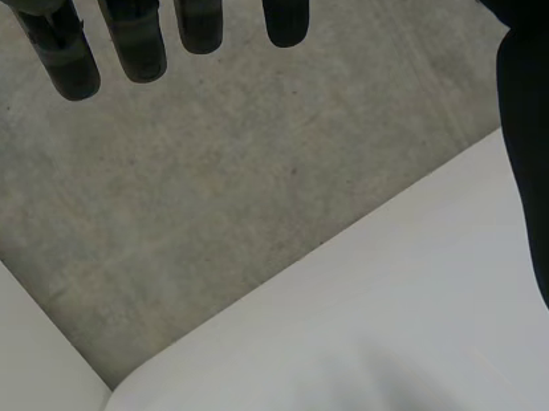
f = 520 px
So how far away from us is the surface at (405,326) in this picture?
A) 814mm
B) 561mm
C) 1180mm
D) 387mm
D
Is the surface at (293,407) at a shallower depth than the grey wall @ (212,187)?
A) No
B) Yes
B
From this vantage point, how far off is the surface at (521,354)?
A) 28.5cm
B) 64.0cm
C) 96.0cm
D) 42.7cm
A
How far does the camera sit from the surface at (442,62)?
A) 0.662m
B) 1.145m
A
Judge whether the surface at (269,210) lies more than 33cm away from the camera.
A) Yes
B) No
A
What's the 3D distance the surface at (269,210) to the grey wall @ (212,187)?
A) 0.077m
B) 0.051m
A
